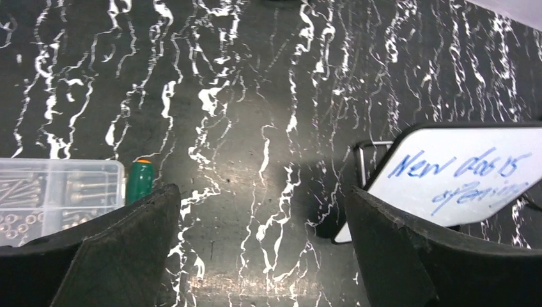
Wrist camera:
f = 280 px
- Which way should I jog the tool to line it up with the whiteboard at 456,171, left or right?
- right
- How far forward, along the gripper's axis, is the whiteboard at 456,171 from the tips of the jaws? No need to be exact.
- 0.10m
